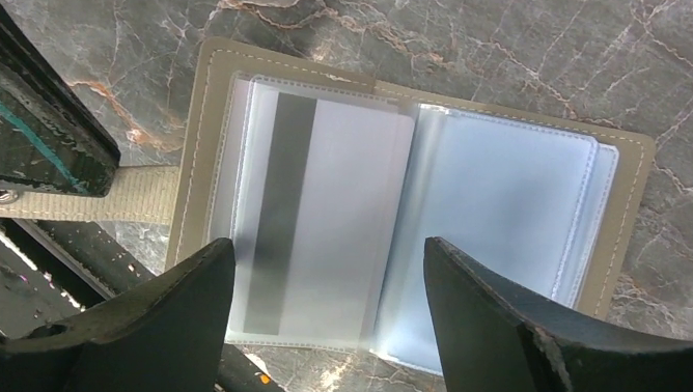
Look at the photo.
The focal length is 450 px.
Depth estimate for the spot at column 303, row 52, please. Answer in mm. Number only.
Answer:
171
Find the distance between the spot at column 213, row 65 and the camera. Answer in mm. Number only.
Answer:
151
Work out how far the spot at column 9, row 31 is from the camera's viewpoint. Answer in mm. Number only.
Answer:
100
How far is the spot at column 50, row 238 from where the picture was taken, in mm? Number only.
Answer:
202
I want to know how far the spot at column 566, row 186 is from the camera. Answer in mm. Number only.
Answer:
155
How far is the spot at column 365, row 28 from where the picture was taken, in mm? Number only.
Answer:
167
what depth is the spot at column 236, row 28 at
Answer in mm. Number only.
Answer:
174
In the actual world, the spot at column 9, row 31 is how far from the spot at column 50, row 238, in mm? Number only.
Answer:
131
